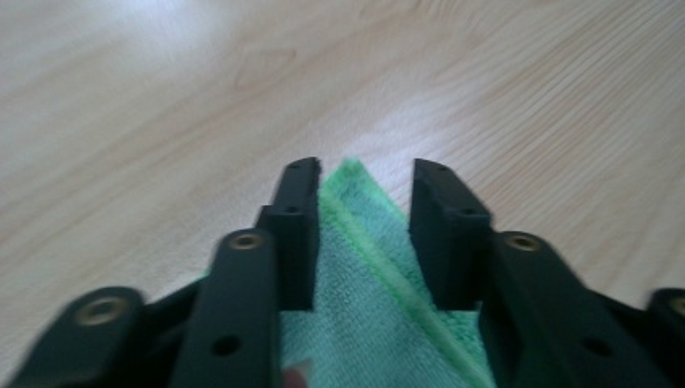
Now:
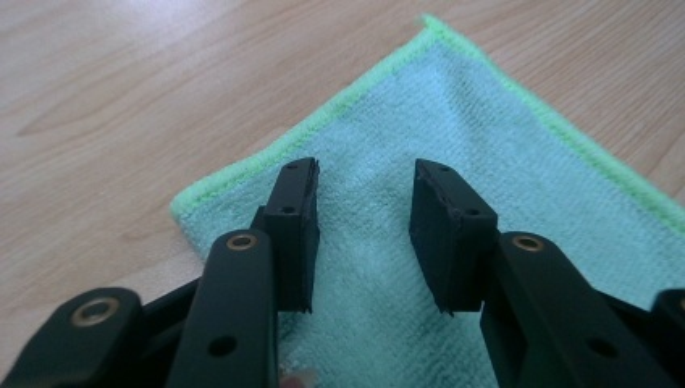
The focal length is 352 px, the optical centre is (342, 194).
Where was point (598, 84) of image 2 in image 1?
[540, 205]
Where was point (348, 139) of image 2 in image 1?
hidden
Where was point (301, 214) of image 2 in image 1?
on the gripper
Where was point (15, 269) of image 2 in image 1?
out of view
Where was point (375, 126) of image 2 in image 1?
hidden
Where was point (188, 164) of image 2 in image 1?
hidden
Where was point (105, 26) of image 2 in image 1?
[1, 147]
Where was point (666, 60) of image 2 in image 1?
[612, 174]
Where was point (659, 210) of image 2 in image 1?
hidden
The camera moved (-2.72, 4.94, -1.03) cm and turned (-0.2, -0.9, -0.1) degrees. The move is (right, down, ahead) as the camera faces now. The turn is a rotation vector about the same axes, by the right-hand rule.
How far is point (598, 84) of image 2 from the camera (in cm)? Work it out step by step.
Match in image 1: (540, 205)
Lens distortion: small
Corrected for the turn = (540, 205) rotated by (0.2, 0.9, 0.1) degrees = (547, 204)
Disparity in y = 204 − 84 = 120 px
Pixels from centre = 204 − 194 = 10 px
Depth = (focal length × move down − pixels from centre × move ahead) / disparity = (352 × 4.94 − 10 × (-1.03)) / 120 = (1738.88 − (-10.3)) / 120 = 1749.18 / 120 = 14.6 cm
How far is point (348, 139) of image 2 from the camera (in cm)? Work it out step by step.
Match in image 1: hidden, so can't triangulate
Depth by eye ≈ 11.3 cm
